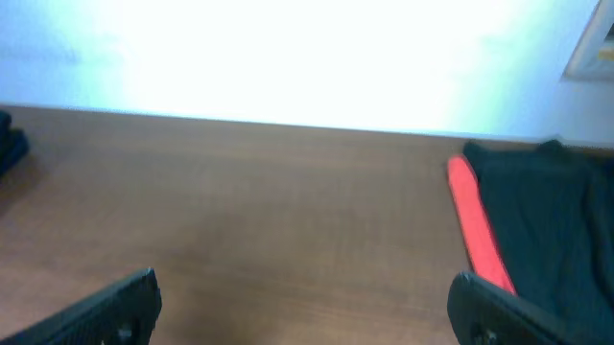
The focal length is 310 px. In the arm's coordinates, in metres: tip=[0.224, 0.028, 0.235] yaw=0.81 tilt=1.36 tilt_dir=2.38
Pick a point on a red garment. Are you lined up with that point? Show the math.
Red garment: pixel (481, 242)
Where the gripper would land, going straight down: below the image
Error right in the image ≈ 0.231 m
Error up in the image ≈ 0.223 m
Image right, in the arm's axes = (cos(yaw), sin(yaw)) = (cos(0.81), sin(0.81)) = (0.689, 0.724)
Image up, in the arm's axes = (-sin(yaw), cos(yaw)) = (-0.724, 0.689)
Move = error right * image right + error up * image up = 0.231 * (0.689, 0.724) + 0.223 * (-0.724, 0.689) = (-0.002, 0.321) m
Goal = tip + move = (0.224, 0.028) + (-0.002, 0.321) = (0.222, 0.349) m
Length of the move = sqrt((-0.002)^2 + 0.321^2) = 0.321 m
Lined up (within 0.02 m)? 0.321 >= 0.02, so no
